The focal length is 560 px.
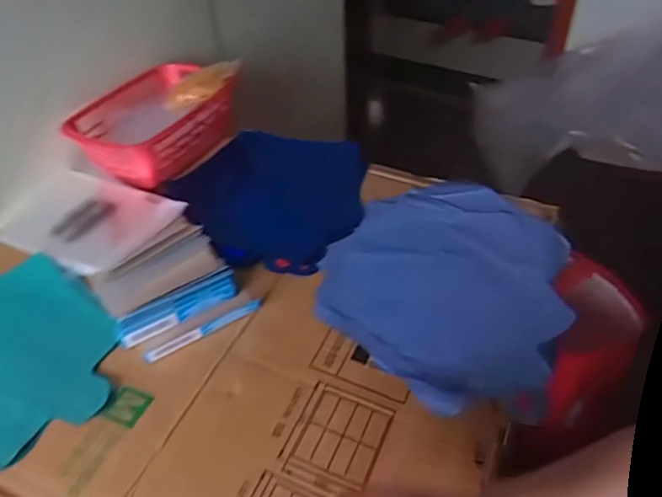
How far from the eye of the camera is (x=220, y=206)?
0.77 metres

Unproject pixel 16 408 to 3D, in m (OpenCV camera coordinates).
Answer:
(-0.274, 0.139, 0.490)

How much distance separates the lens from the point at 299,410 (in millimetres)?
484

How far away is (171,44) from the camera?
950 millimetres

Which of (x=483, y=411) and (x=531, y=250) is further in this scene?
(x=531, y=250)

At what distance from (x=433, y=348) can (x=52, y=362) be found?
35.4 cm

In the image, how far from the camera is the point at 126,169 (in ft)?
2.28

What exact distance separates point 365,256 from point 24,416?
1.168ft

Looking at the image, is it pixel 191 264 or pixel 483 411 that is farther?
pixel 191 264

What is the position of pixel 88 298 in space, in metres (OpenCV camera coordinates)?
(-0.245, 0.051, 0.566)

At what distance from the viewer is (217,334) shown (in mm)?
533

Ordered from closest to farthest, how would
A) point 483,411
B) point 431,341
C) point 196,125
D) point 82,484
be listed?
point 82,484, point 483,411, point 431,341, point 196,125

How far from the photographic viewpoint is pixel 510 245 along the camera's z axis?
0.64m

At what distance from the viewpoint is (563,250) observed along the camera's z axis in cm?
63.7

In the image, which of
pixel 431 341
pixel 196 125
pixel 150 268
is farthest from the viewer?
pixel 196 125

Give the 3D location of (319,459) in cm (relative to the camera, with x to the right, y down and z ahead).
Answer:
(-0.9, 17.0, 45.3)

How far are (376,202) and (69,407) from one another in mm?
401

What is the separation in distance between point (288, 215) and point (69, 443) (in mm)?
408

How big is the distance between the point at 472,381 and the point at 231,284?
0.800 feet

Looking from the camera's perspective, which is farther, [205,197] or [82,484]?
[205,197]

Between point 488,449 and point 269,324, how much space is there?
232 millimetres

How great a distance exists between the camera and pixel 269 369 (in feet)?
1.70

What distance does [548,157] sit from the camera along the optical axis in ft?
7.41
